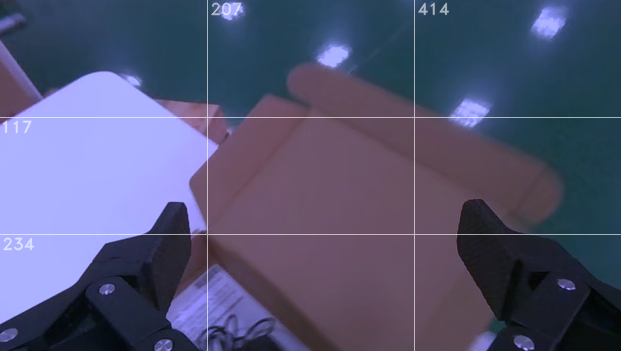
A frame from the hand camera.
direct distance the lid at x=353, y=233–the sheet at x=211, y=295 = 16.6cm
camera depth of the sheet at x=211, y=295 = 44.2cm
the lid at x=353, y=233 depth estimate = 39.9cm
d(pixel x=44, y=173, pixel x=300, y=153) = 38.4cm
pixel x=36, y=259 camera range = 49.9cm
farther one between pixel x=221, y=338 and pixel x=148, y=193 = Pixel x=148, y=193
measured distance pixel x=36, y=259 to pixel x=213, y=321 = 24.6cm
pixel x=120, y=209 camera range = 53.3cm
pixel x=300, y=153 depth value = 46.2cm
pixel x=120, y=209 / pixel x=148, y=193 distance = 4.0cm
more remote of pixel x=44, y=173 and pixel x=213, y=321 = Pixel x=44, y=173
